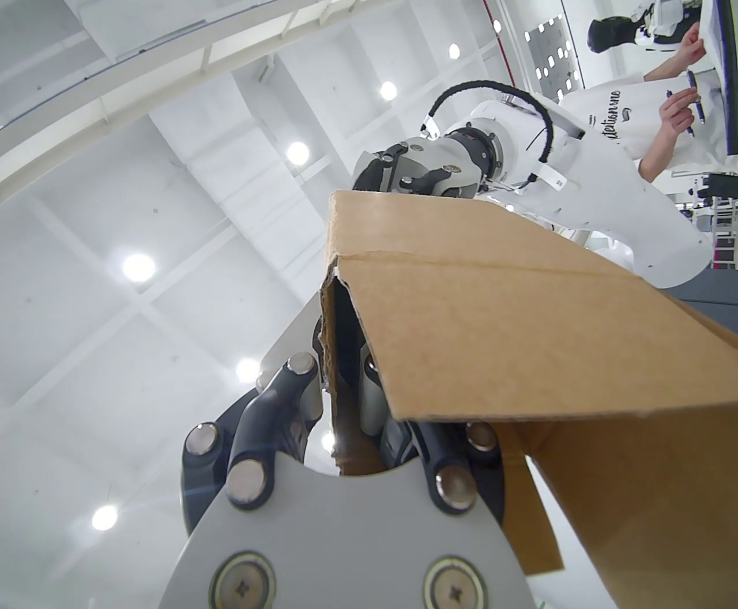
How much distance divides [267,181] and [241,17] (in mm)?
2507

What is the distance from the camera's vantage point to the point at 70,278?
16.326 ft

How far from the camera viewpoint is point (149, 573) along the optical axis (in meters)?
6.245

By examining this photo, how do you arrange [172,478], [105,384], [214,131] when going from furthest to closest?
[172,478] → [105,384] → [214,131]

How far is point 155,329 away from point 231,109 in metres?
4.520

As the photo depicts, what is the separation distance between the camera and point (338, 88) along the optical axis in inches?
224.58

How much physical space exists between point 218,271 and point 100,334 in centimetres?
247.7

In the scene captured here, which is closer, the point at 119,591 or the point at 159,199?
the point at 159,199

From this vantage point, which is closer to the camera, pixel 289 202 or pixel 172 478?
pixel 289 202

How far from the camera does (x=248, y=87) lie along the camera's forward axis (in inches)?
214.99

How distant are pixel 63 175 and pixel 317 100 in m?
4.852

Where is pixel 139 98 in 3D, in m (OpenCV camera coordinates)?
(-3.470, -3.271, 4.220)

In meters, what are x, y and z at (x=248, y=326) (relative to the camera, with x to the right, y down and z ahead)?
(-2.420, 0.605, 6.273)

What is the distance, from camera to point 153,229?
5322 millimetres

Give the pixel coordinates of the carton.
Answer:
(519, 323)

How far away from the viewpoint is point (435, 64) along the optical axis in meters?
6.435

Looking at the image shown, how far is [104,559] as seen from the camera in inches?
229.41

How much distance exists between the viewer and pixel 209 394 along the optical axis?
20.470ft
